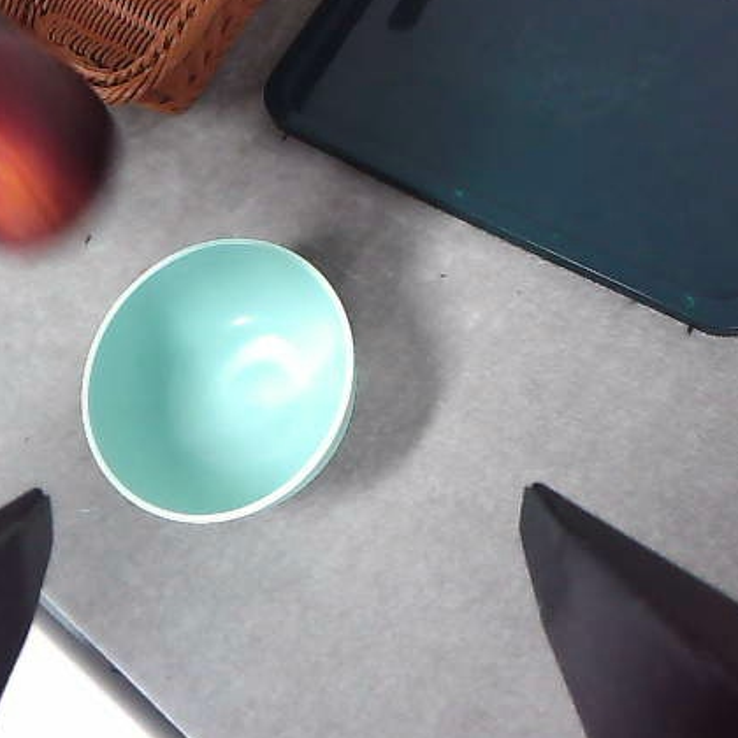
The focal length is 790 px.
Could you check whether the gripper is right or left of the bowl at 220,382 in this image?
Right.
The plum at 4,151 is the goal: which vertical direction on screen gets the bowl at 220,382 there?
Up.
When the bowl at 220,382 is moved to the plum at 4,151, does it go right or left in the photo?
Left.
Would the fingertips move past the bowl at 220,382 with the gripper advancing 9.8 centimeters?
No.
Moving the bowl at 220,382 so it sits at the plum at 4,151: farther from the camera, or closer to the camera?
Closer.
